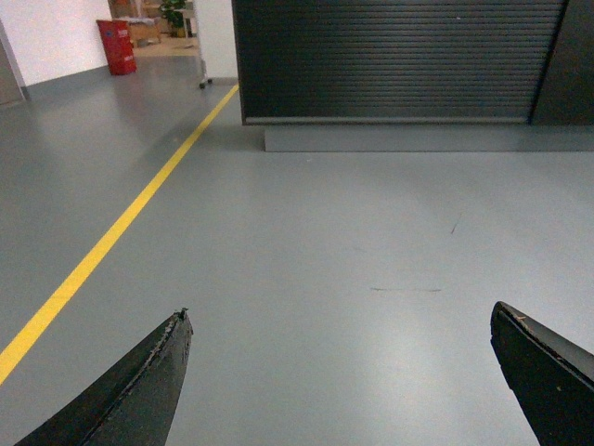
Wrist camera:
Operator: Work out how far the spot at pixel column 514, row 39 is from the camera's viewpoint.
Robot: Looks like 1.52 metres.
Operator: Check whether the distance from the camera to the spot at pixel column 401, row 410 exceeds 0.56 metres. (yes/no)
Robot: yes
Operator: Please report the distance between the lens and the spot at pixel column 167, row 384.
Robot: Estimated at 0.09 metres.
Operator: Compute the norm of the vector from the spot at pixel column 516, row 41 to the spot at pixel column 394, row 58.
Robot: Close to 0.50 metres.
